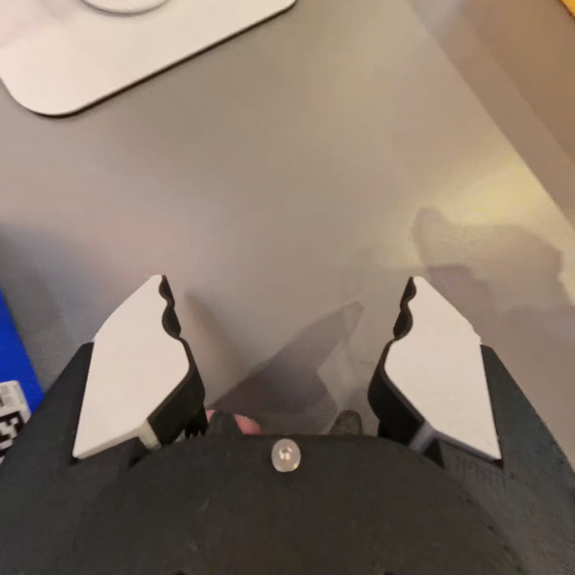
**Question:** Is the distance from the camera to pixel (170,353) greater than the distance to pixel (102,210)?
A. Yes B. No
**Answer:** B

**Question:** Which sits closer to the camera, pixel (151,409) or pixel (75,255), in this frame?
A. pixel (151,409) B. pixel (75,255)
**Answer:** A

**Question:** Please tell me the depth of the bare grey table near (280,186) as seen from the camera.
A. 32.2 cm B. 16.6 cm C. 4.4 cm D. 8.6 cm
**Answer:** B

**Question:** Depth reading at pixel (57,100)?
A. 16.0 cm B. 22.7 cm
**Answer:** A

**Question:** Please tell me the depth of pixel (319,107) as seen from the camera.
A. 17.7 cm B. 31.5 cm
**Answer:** A

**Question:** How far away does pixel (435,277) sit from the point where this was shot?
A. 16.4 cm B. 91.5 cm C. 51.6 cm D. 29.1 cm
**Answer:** A

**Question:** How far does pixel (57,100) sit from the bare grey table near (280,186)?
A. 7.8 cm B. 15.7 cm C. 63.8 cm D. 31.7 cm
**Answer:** B

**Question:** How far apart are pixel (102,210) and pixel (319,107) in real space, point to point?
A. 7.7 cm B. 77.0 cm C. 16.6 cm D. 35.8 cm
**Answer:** C

